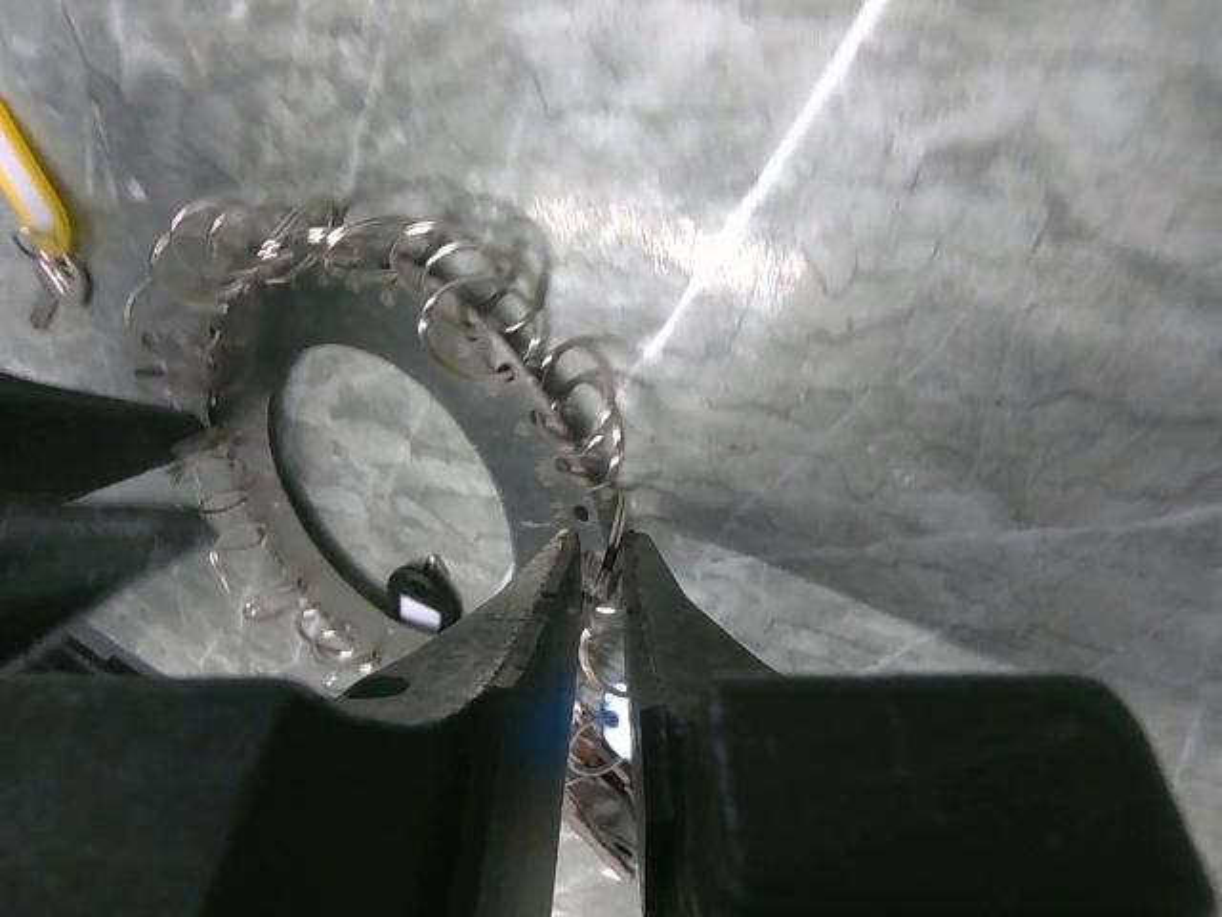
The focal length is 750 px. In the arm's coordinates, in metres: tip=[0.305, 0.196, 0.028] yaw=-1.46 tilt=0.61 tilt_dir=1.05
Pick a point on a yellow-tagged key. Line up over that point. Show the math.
Yellow-tagged key: pixel (31, 195)
Where the gripper would land: (639, 507)
Offset right in the picture ≈ -0.192 m
Offset up in the picture ≈ 0.049 m
Picture right, in the arm's axes = (cos(yaw), sin(yaw)) = (cos(-1.46), sin(-1.46)) = (0.111, -0.994)
Picture up, in the arm's axes = (-sin(yaw), cos(yaw)) = (0.994, 0.111)
Move = offset right * picture right + offset up * picture up = -0.192 * (0.111, -0.994) + 0.049 * (0.994, 0.111) = (0.027, 0.196) m
New position = tip + move = (0.305, 0.196) + (0.027, 0.196) = (0.332, 0.392) m
Distance to move = sqrt(0.027^2 + 0.196^2) = 0.198 m
Lined up already (within 0.02 m)? 0.198 >= 0.02, so no
